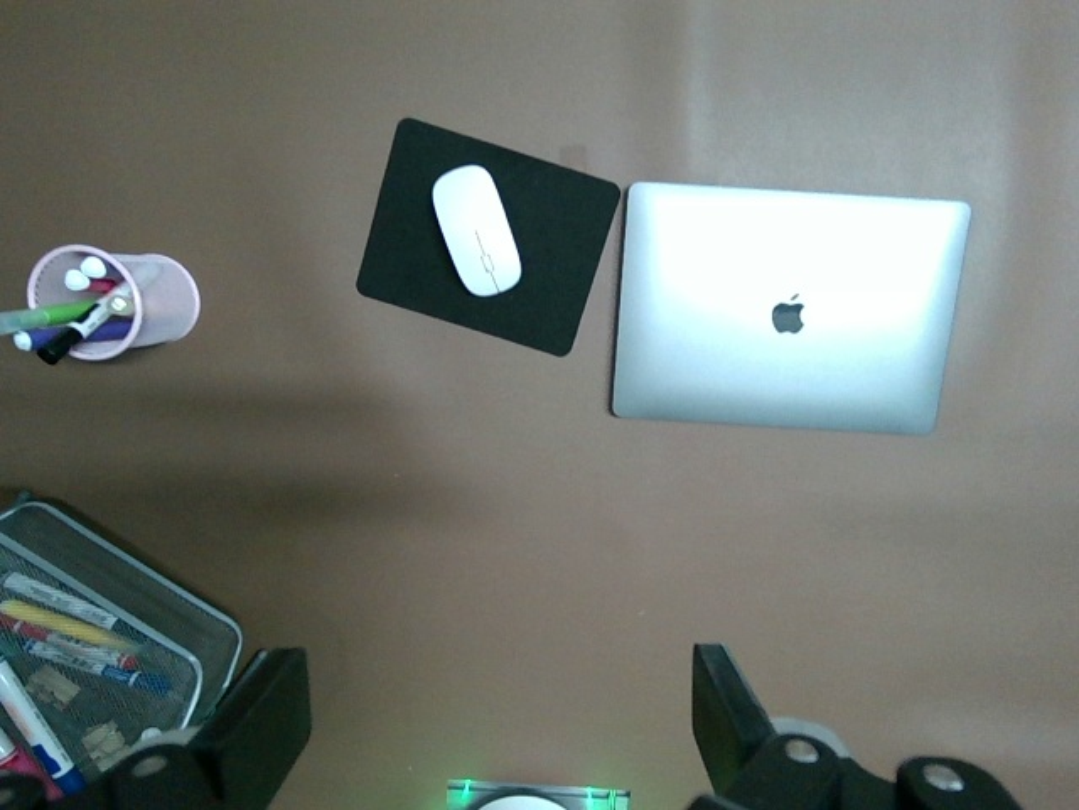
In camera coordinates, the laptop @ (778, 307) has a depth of 0.593 metres.
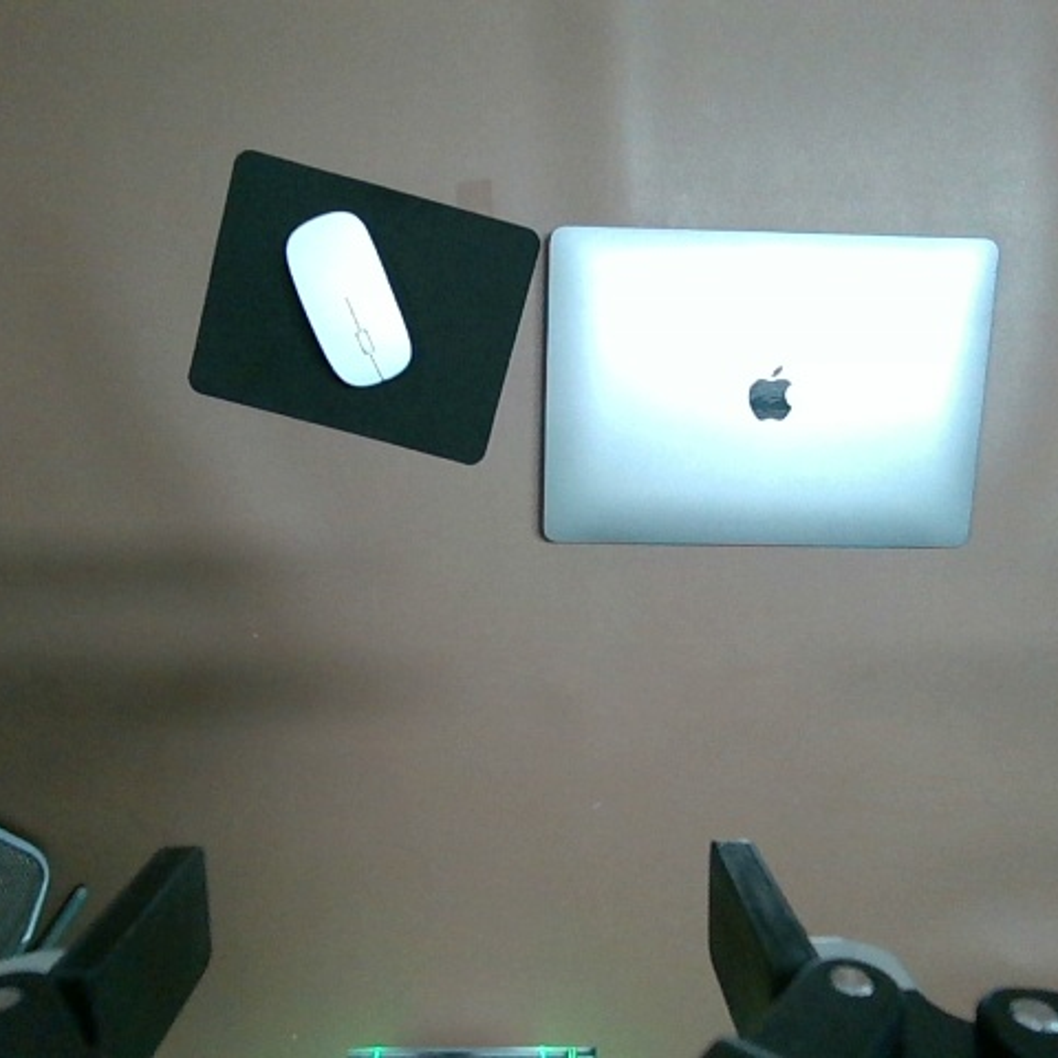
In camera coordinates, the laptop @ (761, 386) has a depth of 0.584 metres.
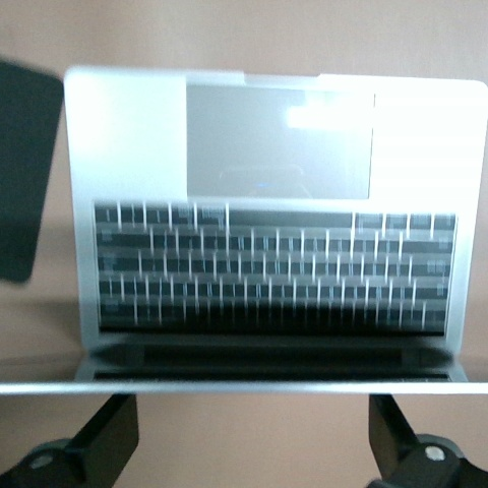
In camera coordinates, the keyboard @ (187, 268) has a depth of 0.302 metres.
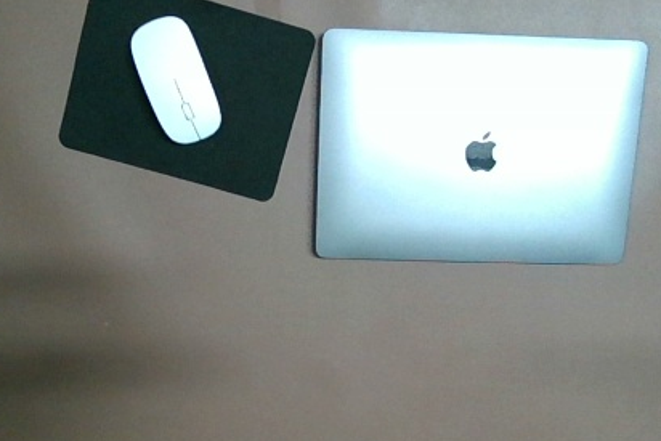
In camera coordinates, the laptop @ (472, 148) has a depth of 0.587 metres.
